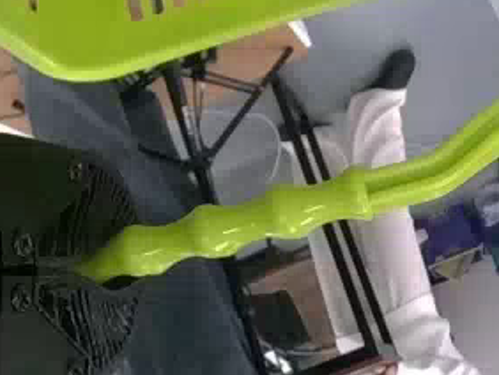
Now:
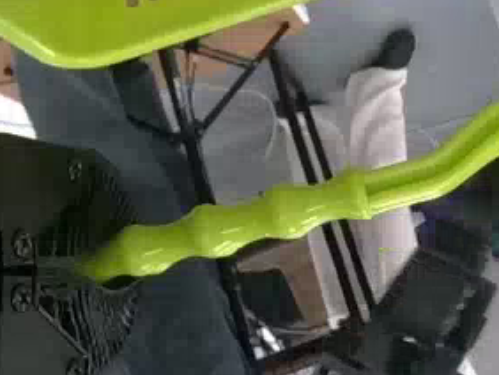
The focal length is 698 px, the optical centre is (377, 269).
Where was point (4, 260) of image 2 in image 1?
on the gripper
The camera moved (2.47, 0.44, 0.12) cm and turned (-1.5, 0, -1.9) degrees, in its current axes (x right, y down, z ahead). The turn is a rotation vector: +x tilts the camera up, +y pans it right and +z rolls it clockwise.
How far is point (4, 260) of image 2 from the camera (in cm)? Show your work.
Same point in image 1: it moves with the camera, so can't triangulate
Depth ≈ 15.6 cm
